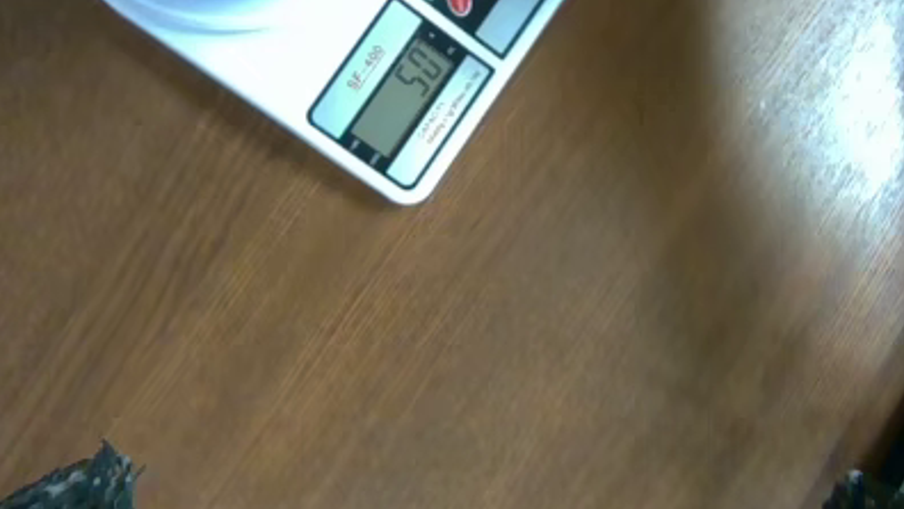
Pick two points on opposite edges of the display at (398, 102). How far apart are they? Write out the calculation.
True size ≈ 5.1 cm
Edge pixels: (369, 144), (435, 50)
Apparent size = √((435 − 369)² + (144 − 50)²) = 115 px
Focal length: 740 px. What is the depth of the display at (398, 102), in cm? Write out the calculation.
Depth = focal length × true size ÷ apparent size = 740 × 5.1 ÷ 115 = 32.8 cm
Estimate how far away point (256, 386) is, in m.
0.33
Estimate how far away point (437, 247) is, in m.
0.34
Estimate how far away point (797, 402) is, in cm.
36.2
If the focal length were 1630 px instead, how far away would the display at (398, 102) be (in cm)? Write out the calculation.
Depth = focal length × true size ÷ apparent size = 1630 × 5.1 ÷ 115 = 72.3 cm
